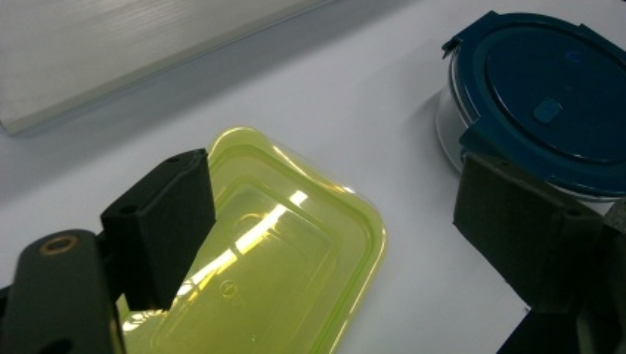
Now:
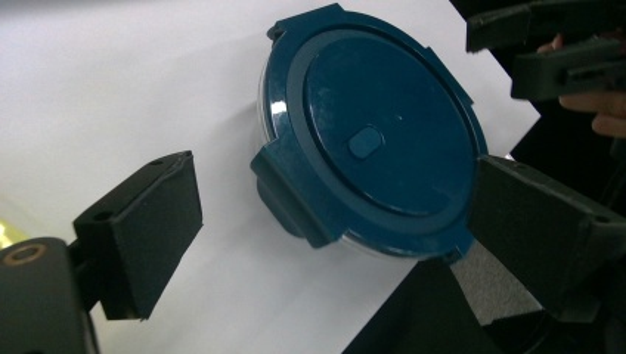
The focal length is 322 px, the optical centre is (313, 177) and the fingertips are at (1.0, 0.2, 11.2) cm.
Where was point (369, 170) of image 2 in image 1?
[555, 131]
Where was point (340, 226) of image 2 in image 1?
[543, 173]
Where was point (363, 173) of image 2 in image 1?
[550, 133]
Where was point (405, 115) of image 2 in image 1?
[575, 85]
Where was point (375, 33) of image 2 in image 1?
[530, 25]
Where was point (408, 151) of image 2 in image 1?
[585, 113]
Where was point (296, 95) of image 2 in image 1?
[482, 85]
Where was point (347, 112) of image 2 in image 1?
[525, 91]
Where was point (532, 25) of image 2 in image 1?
out of view
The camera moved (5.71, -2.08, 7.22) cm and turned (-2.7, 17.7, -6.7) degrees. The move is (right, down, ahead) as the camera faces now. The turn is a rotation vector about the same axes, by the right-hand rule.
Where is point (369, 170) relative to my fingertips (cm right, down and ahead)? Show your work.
In image 1: (555, 131)
Lens distortion: small
Corrected for the turn = (555, 131) rotated by (2.7, -17.7, 6.7) degrees = (430, 143)
Disparity in x = 430 − 369 = 61 px
Pixels from centre = 430 − 313 = 117 px
Depth = (focal length × move right − pixels from centre × move ahead) ÷ disparity = (322 × 5.71 − 117 × 7.22) ÷ 61 = (1838.62 − 844.74) ÷ 61 = 993.88 ÷ 61 = 16.3 cm
Right of the camera = (x − centre x) × depth ÷ focal length = (369 − 313) × 16.3 ÷ 322 = 2.8 cm
Down from the camera = (y − centre y) × depth ÷ focal length = (170 − 177) × 16.3 ÷ 322 = -0.4 cm
From the fingertips = (right, down, depth) − fingertips = (2.8, -0.4, 16.3) − (1.0, 0.2, 11.2) = (1.8, -0.6, 5.1) cm
Between the fingers? no
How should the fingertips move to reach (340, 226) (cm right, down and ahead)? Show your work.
In image 1: (543, 173)
Lens distortion: small
Corrected for the turn = (543, 173) rotated by (2.7, -17.7, 6.7) degrees = (417, 177)
Disparity in x = 417 − 340 = 77 px
Pixels from centre = 417 − 313 = 104 px
Depth = (focal length × move right − pixels from centre × move ahead) ÷ disparity = (322 × 5.71 − 104 × 7.22) ÷ 77 = (1838.62 − 750.88) ÷ 77 = 1087.74 ÷ 77 = 14.1 cm
Right of the camera = (x − centre x) × depth ÷ focal length = (340 − 313) × 14.1 ÷ 322 = 1.2 cm
Down from the camera = (y − centre y) × depth ÷ focal length = (226 − 177) × 14.1 ÷ 322 = 2.1 cm
From the fingertips = (right, down, depth) − fingertips = (1.2, 2.1, 14.1) − (1.0, 0.2, 11.2) = (0.2, 1.9, 2.9) cm
Between the fingers? no
